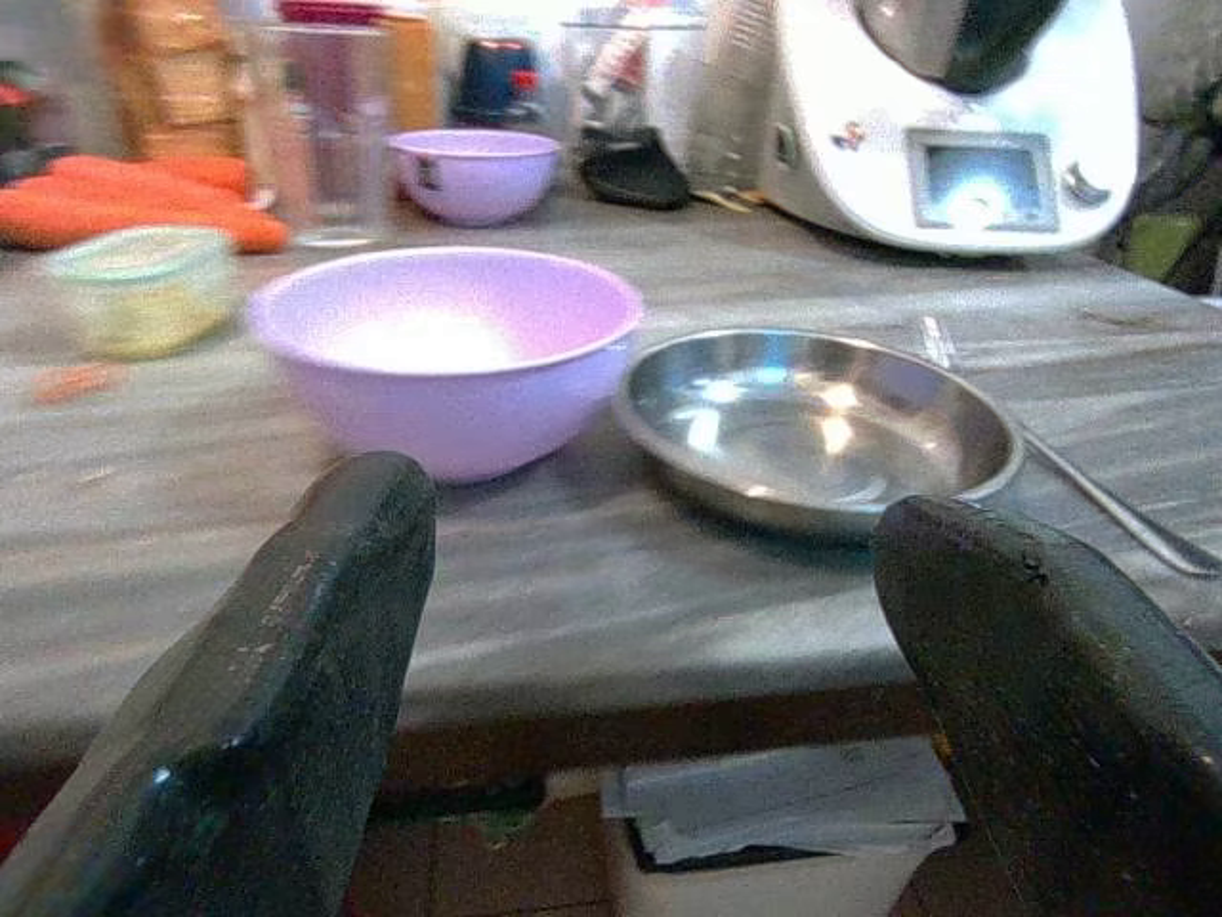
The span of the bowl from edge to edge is 120 millimeters.
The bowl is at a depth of 344 millimeters.
